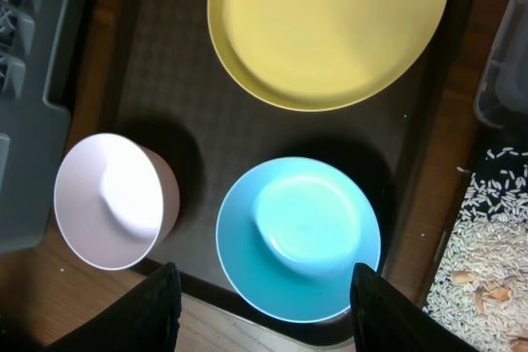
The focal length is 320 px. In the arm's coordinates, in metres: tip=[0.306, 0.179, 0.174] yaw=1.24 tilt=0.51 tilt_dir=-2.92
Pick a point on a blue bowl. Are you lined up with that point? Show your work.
Blue bowl: at (298, 235)
Where the gripper would land: (322, 218)
Gap right in the picture: about -0.021 m
Gap up in the picture: about -0.016 m
Picture right, in the arm's axes = (cos(yaw), sin(yaw)) = (cos(1.24), sin(1.24)) = (0.325, 0.946)
Picture up, in the arm's axes = (-sin(yaw), cos(yaw)) = (-0.946, 0.325)
Move = gap right * picture right + gap up * picture up = -0.021 * (0.325, 0.946) + (-0.016) * (-0.946, 0.325) = (0.008, -0.025) m
Goal = tip + move = (0.306, 0.179) + (0.008, -0.025) = (0.314, 0.154) m
Length of the move = sqrt(0.008^2 + (-0.025)^2) = 0.026 m
Lined up (within 0.02 m)? 0.026 >= 0.02, so no
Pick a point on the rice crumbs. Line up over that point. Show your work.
Rice crumbs: at (504, 235)
Where the gripper would land: (322, 218)
Gap right in the picture: about 0.130 m
Gap up in the picture: about -0.008 m
Picture right, in the arm's axes = (cos(yaw), sin(yaw)) = (cos(1.24), sin(1.24)) = (0.325, 0.946)
Picture up, in the arm's axes = (-sin(yaw), cos(yaw)) = (-0.946, 0.325)
Move = gap right * picture right + gap up * picture up = 0.130 * (0.325, 0.946) + (-0.008) * (-0.946, 0.325) = (0.050, 0.120) m
Goal = tip + move = (0.306, 0.179) + (0.050, 0.120) = (0.356, 0.299) m
Length of the move = sqrt(0.050^2 + 0.120^2) = 0.130 m
Already lined up (within 0.02 m)? 0.130 >= 0.02, so no
